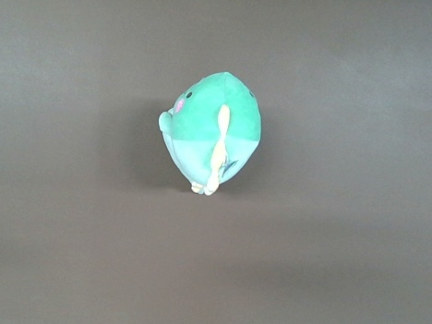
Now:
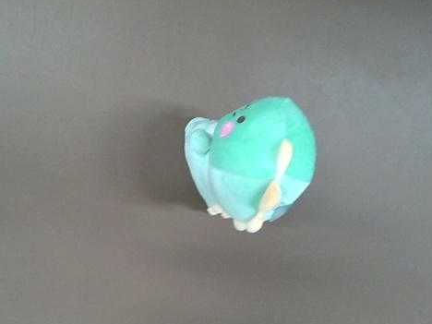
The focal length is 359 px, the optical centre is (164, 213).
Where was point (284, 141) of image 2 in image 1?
[223, 106]
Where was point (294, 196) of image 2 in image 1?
[244, 154]
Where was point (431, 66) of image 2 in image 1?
[390, 34]
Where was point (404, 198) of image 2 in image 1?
[387, 162]
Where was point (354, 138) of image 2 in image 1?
[325, 110]
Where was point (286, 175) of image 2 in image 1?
[229, 135]
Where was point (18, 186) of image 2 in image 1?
[29, 183]
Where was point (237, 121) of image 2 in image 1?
[186, 97]
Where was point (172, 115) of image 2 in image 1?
[152, 109]
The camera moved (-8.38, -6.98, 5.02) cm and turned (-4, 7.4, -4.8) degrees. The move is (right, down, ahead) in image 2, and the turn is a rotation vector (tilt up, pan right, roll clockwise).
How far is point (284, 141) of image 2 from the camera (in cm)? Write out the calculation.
In image 1: (223, 106)
Lens distortion: small
With the camera's turn undone = (223, 106) rotated by (4, -7.4, 4.8) degrees = (187, 83)
Disparity in x = 187 - 284 = -97 px
Pixels from centre = 187 - 164 = 23 px
Depth = (focal length × move right - pixels from centre × move ahead) / disparity = (359 × (-8.38) - 23 × 5.02) / (-97) = (-3008.42 - 115.46) / (-97) = -3123.88 / (-97) = 32.2 cm
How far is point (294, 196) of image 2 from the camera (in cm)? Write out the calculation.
In image 1: (244, 154)
Lens distortion: small
With the camera's turn undone = (244, 154) rotated by (4, -7.4, 4.8) degrees = (203, 134)
Disparity in x = 203 - 294 = -91 px
Pixels from centre = 203 - 164 = 39 px
Depth = (focal length × move right - pixels from centre × move ahead) / disparity = (359 × (-8.38) - 39 × 5.02) / (-91) = (-3008.42 - 195.78) / (-91) = -3204.2 / (-91) = 35.2 cm
